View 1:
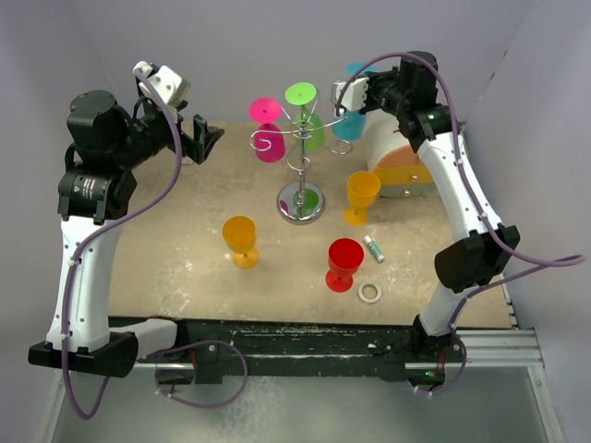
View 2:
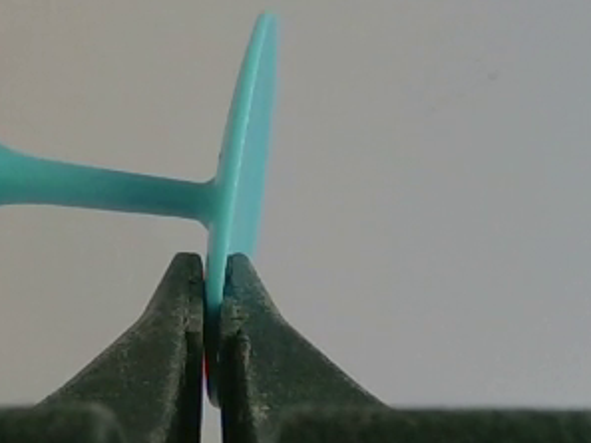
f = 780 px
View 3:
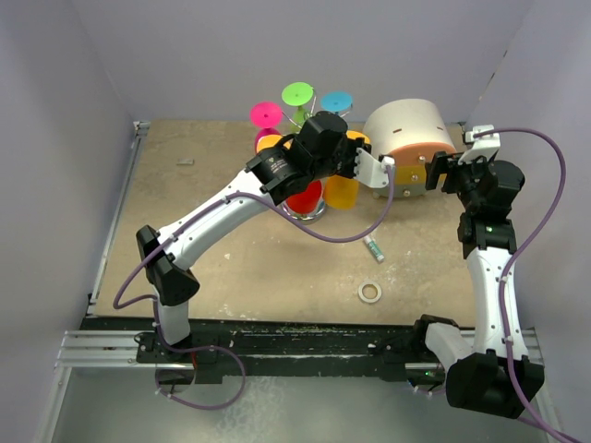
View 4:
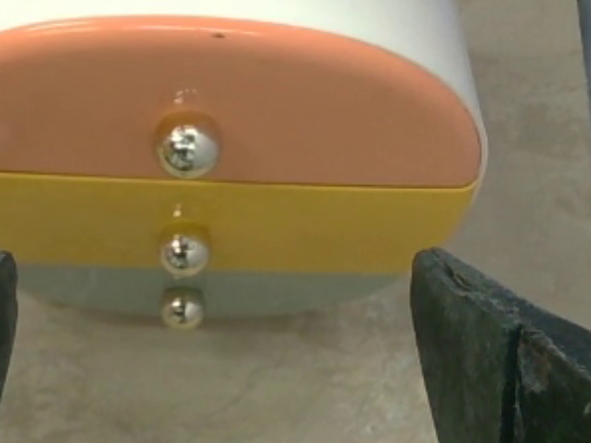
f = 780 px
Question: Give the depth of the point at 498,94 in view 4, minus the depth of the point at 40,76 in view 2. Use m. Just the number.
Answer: 0.109

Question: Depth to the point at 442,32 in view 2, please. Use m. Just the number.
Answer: 0.385

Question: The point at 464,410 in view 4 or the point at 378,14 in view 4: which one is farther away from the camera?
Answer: point at 378,14 in view 4

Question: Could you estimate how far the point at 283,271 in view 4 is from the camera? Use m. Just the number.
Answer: 0.360

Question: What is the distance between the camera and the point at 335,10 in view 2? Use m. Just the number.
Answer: 0.392

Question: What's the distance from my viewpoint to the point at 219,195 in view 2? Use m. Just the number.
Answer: 0.135

